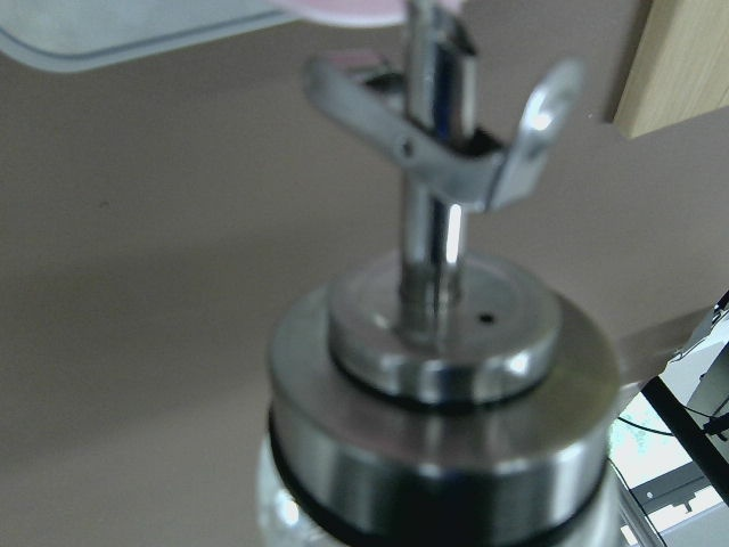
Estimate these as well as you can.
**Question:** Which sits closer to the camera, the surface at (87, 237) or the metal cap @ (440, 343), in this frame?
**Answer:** metal cap @ (440, 343)

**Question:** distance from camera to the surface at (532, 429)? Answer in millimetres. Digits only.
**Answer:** 93

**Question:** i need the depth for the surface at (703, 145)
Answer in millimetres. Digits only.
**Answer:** 385

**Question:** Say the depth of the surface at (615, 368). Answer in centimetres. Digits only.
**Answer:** 11.0

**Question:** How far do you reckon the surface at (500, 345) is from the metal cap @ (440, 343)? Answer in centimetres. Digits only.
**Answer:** 1.1

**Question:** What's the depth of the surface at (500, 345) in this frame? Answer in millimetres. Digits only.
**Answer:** 99

